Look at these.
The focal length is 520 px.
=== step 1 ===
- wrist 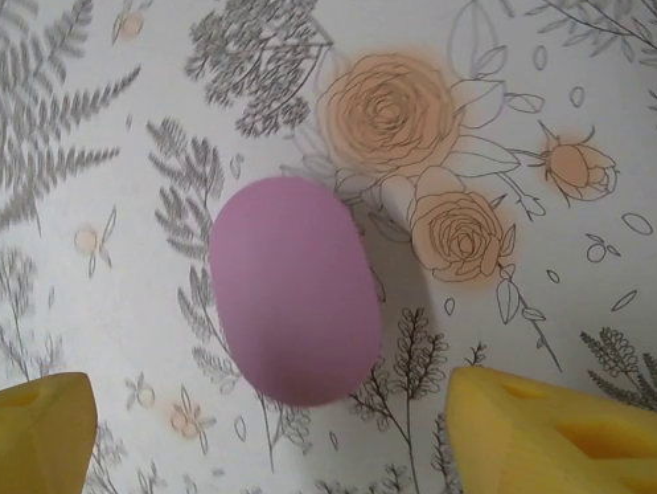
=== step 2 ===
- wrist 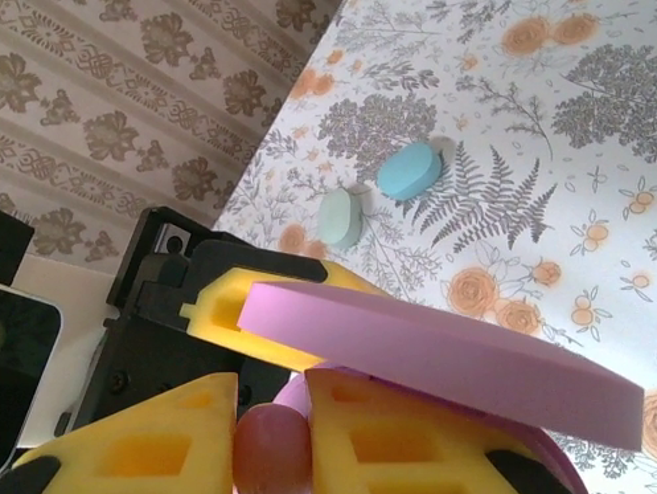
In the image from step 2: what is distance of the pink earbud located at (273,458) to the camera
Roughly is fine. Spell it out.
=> Three inches.
